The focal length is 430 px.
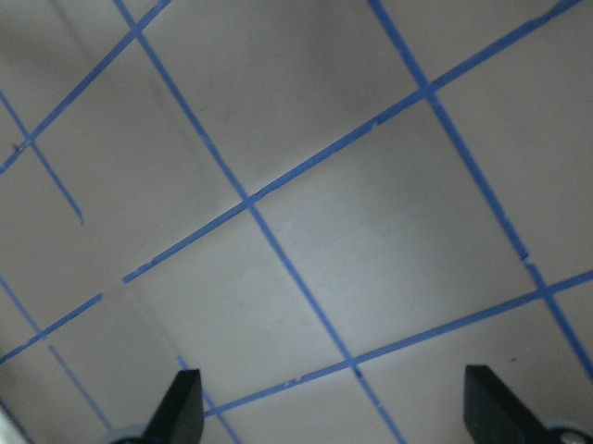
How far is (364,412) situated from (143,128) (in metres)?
0.468

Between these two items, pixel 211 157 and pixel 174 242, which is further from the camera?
pixel 174 242

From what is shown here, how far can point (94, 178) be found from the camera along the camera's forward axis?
604 millimetres

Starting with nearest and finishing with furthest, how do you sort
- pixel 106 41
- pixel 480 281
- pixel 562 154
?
pixel 562 154
pixel 480 281
pixel 106 41

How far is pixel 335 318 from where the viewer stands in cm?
54.3

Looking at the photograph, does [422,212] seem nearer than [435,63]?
No

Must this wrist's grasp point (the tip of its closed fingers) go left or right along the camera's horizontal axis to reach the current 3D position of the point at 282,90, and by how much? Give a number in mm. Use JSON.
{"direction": "left", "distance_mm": 30}

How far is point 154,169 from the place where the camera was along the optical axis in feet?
1.863

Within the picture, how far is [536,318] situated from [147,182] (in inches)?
19.40

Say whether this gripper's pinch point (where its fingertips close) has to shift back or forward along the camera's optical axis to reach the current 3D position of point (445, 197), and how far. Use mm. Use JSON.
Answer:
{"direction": "forward", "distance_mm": 287}

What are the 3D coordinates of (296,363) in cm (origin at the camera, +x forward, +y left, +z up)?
(58.1, 0.3, -19.2)

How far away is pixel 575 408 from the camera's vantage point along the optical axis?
0.458 m

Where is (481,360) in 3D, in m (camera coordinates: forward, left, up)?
(0.483, -0.205, -0.156)

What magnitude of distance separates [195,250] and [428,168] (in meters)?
0.321

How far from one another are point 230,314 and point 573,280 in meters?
0.412

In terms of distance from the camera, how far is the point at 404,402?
537 mm

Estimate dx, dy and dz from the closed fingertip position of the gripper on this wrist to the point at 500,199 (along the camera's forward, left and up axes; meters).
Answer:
(0.268, -0.189, 0.080)

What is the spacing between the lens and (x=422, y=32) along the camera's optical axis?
1.333 feet

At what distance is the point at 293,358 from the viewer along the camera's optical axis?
580mm

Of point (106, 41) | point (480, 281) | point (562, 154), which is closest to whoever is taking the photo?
point (562, 154)

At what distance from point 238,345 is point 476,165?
393mm

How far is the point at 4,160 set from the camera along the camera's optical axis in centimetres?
64.4

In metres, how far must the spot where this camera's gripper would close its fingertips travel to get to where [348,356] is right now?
0.410

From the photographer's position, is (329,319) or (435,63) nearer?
(435,63)

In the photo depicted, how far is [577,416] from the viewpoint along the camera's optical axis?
0.460 metres

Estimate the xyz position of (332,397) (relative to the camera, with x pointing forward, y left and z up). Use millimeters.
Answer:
(578, -45, -236)

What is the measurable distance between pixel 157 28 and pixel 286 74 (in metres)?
0.170
